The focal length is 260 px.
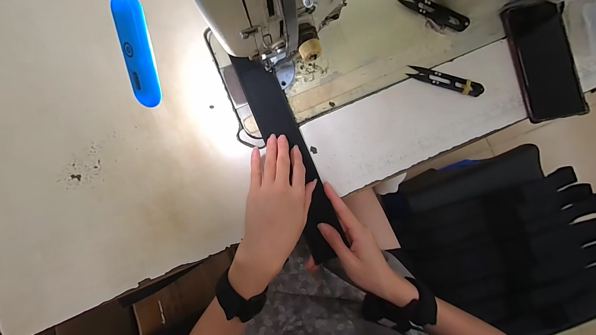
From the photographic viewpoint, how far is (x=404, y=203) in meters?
0.793

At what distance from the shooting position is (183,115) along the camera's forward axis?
0.367 m

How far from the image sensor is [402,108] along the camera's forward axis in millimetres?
363

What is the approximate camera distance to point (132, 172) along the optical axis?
0.359 meters

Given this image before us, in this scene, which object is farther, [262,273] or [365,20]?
[365,20]

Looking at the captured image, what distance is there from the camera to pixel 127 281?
344 mm

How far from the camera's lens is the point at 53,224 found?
35.6cm

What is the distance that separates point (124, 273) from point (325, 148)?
319 millimetres

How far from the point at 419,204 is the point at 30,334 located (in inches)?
33.52

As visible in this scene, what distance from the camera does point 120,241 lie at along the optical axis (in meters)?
0.351

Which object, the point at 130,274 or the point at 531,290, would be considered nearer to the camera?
the point at 130,274

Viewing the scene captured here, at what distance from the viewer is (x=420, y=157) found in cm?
35.7

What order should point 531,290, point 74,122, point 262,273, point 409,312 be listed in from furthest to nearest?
point 531,290
point 74,122
point 409,312
point 262,273

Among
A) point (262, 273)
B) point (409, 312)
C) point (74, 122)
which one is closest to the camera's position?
point (262, 273)

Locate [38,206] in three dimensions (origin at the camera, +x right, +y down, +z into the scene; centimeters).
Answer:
(-35.8, 5.4, 35.8)

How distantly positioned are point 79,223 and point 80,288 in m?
0.086

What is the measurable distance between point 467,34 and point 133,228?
0.535 metres

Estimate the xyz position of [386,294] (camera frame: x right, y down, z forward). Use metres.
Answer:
(0.109, 0.155, 0.317)

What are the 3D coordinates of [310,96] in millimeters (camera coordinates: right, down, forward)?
(18, -101, 366)

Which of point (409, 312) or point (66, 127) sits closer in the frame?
point (409, 312)

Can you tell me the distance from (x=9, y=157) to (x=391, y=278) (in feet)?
1.780

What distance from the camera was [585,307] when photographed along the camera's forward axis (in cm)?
75.2

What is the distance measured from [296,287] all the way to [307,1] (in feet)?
1.466
